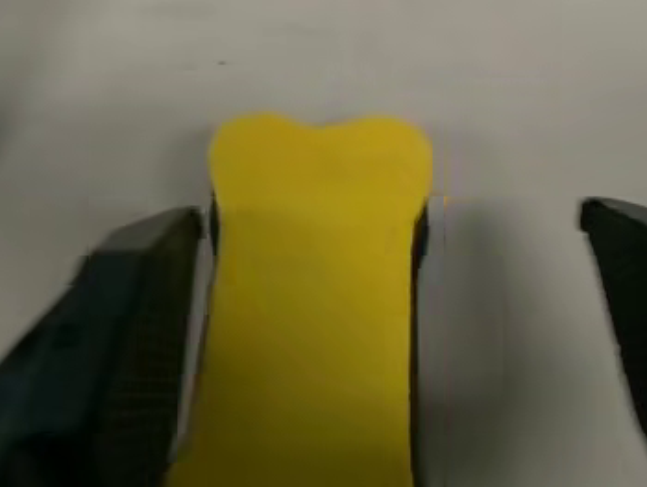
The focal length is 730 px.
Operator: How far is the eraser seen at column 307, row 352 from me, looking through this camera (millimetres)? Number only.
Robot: 100
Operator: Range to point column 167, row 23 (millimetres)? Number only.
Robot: 121
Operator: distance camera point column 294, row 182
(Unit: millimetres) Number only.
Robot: 106
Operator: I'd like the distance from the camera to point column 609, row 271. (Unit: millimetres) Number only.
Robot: 98
